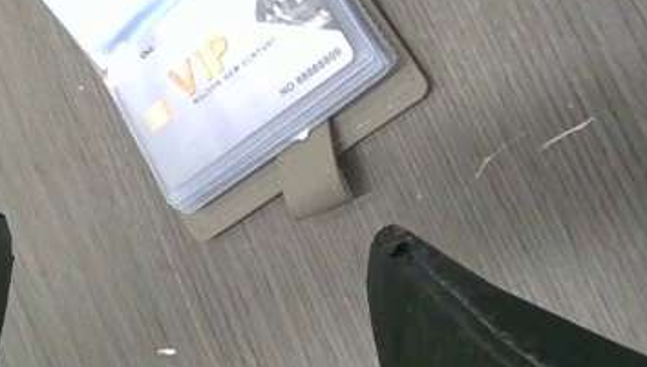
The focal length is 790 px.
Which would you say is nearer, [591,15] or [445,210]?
[591,15]

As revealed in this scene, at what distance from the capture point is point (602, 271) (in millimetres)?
248

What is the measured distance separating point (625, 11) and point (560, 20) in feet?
0.06

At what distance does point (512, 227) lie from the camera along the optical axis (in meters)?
0.26

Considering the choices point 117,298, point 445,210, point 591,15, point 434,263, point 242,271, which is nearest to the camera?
point 434,263

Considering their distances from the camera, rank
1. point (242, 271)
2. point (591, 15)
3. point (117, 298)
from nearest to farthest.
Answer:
1. point (591, 15)
2. point (242, 271)
3. point (117, 298)

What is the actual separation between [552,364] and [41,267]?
0.28 m

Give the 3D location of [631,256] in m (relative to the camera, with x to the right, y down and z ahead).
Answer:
(0.087, 0.021, 0.245)

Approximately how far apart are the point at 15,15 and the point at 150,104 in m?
0.08

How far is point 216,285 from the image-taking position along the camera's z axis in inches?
11.78

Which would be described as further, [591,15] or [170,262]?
[170,262]

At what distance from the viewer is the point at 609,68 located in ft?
0.78

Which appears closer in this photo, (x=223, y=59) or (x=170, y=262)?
(x=223, y=59)

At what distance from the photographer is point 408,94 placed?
0.841 ft

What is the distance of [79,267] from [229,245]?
0.07 m

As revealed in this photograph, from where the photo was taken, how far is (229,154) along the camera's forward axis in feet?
0.89

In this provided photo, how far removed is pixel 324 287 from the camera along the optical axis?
28.2 centimetres

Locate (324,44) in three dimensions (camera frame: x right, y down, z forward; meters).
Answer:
(-0.001, -0.044, 0.251)

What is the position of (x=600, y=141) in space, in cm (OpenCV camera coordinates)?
(7.8, -1.2, 24.2)

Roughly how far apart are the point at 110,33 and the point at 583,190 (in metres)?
0.17

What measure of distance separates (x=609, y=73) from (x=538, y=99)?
2.0 centimetres

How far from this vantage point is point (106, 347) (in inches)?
12.78

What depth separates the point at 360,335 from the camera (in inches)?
11.04
